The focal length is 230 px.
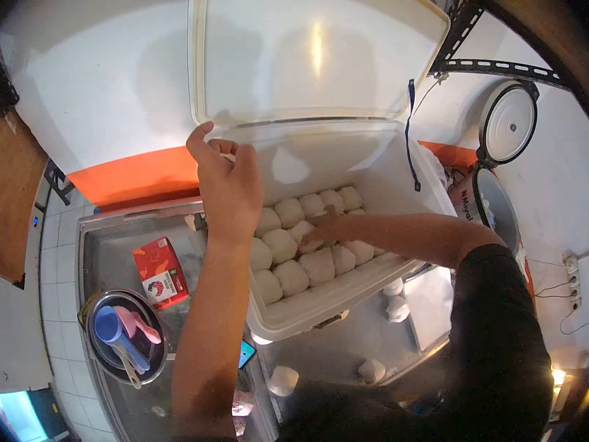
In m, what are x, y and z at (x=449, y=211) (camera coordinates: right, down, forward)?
(0.362, -0.023, 0.437)

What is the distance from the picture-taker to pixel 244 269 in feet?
0.762

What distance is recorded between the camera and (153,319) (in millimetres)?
427

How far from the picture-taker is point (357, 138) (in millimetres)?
484

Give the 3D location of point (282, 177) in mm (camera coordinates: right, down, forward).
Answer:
(-26, -100, 516)

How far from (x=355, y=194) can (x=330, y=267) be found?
0.914 feet

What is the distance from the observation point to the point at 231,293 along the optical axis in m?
0.219

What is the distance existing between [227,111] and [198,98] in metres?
0.056

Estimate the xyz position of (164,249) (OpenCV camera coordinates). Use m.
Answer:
(-0.336, 0.074, 0.512)

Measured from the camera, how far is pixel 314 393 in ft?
1.643

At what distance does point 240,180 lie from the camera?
0.714ft

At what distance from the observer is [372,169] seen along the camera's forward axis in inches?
24.32

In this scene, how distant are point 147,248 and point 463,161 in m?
1.531

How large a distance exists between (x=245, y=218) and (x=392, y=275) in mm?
237

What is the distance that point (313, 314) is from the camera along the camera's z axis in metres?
0.270

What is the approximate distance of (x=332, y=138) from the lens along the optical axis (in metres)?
0.458
